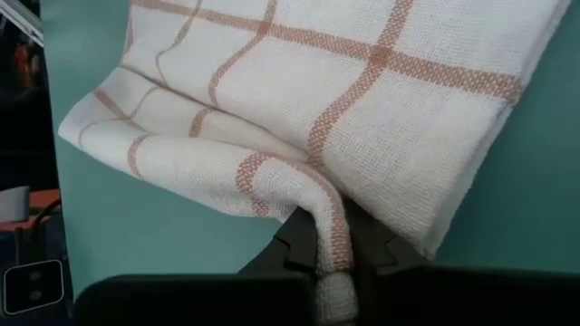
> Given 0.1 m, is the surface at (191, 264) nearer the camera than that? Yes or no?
No
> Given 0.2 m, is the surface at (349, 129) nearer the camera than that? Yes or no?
Yes
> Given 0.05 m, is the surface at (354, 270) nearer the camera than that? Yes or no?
No
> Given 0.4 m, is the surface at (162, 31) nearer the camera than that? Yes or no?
Yes
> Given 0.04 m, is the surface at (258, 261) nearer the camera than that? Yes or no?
No
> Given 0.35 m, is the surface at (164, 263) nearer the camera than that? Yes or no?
Yes
